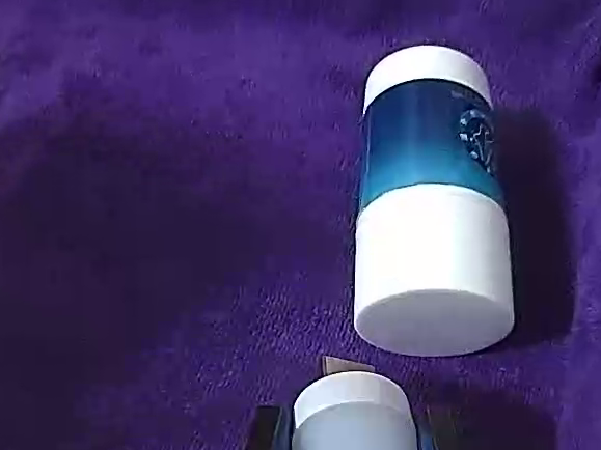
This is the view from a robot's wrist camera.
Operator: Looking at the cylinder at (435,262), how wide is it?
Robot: 33 millimeters
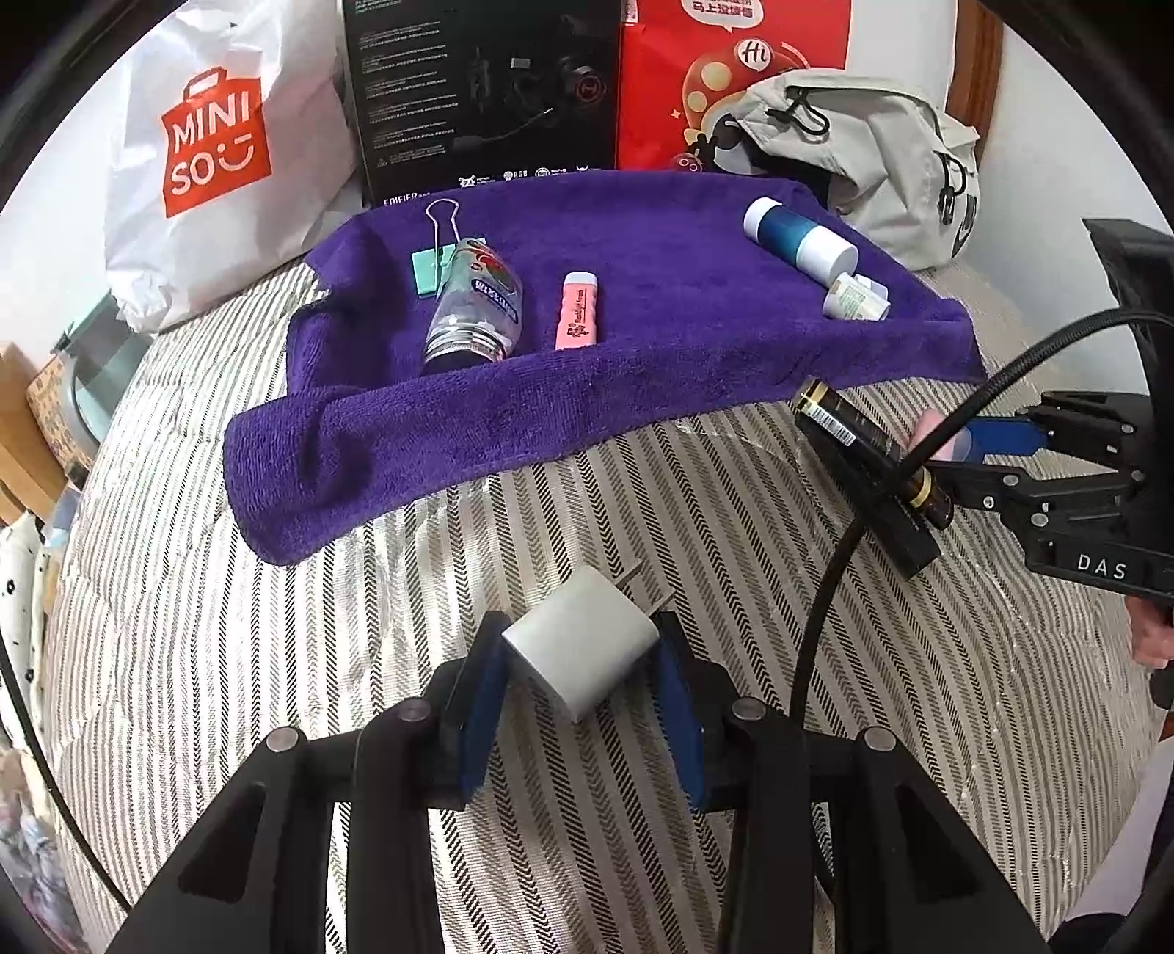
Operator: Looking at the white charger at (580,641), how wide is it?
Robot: 29 millimeters
